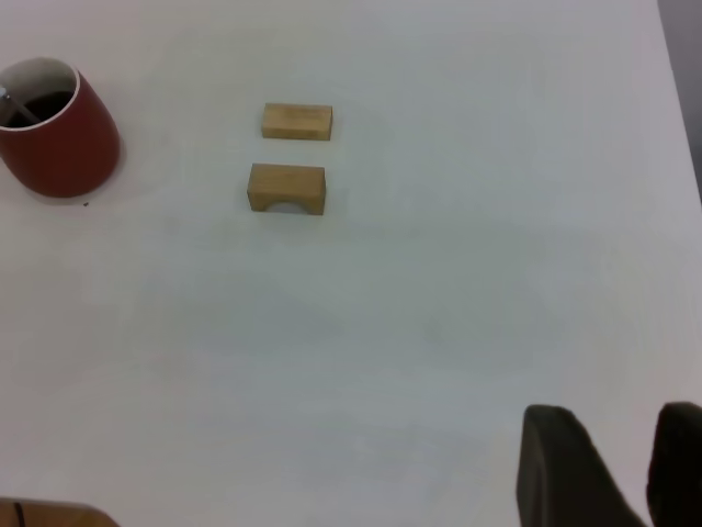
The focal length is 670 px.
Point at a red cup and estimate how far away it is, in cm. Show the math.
Location: (64, 156)
Edges: (60, 62), (60, 197)
Apparent size = 197 - 62 = 135 px
Real size ≈ 11.0 cm
Depth = focal length · real size / apparent size = 670 · 11.0 / 135 = 54.6 cm
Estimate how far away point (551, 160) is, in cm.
59.8
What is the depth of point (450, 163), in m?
0.598
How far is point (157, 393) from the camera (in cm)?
49.4
